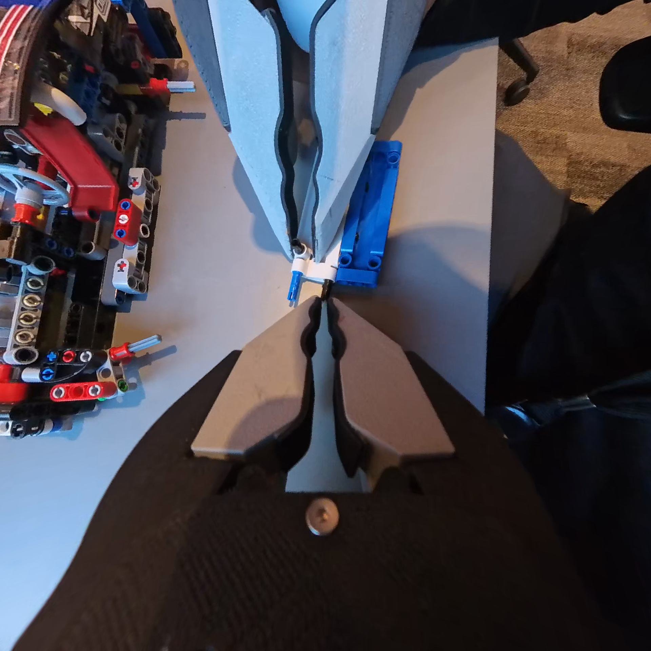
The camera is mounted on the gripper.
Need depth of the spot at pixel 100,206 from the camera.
142 mm from the camera.
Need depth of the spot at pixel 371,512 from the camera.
50 mm from the camera.
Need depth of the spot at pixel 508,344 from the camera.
200 mm from the camera.
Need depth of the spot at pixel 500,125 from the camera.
941 mm from the camera.
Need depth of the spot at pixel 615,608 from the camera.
132 mm from the camera.
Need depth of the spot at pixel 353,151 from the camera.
118 mm from the camera.
